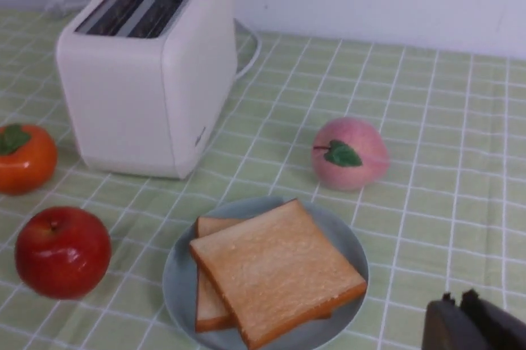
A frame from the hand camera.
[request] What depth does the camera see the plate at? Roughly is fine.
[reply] 44 cm
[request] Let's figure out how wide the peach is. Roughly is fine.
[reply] 8 cm
